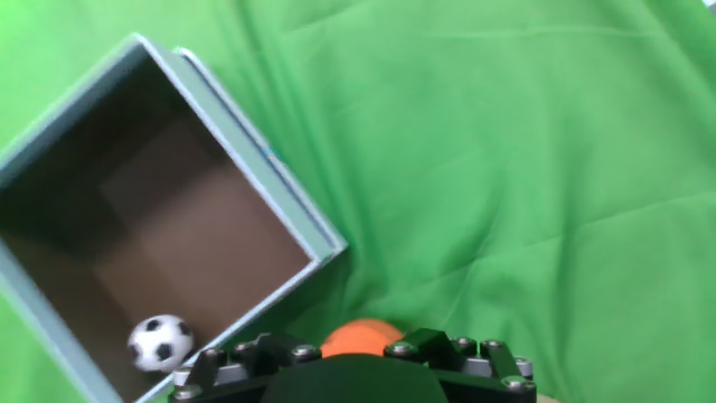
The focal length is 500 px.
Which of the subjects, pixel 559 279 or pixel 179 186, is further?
pixel 179 186

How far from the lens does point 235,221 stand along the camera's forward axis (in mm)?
327

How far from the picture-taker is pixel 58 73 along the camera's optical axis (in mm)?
344

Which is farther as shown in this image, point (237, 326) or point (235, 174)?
point (235, 174)

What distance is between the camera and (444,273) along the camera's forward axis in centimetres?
31.4

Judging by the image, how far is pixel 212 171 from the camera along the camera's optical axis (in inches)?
12.95

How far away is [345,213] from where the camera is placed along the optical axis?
0.32 metres

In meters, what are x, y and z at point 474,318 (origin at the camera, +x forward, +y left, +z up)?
(0.312, -0.070, -0.075)

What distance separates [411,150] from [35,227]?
0.793ft

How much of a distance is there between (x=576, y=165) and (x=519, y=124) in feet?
0.14

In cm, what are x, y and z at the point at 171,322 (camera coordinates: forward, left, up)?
(31.0, 11.6, -7.7)

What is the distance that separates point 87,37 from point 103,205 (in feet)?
0.37

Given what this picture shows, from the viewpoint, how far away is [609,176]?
12.02 inches

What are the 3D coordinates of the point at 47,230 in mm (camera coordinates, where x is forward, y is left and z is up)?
(330, 204, -21)

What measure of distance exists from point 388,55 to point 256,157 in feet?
0.35

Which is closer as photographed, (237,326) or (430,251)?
(237,326)

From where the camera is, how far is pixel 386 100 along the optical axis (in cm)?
32.0

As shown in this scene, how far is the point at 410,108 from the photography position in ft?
1.04

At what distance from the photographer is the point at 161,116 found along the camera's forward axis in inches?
13.04

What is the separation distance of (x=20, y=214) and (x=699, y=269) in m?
0.41

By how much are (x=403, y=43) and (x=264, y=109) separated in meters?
0.10
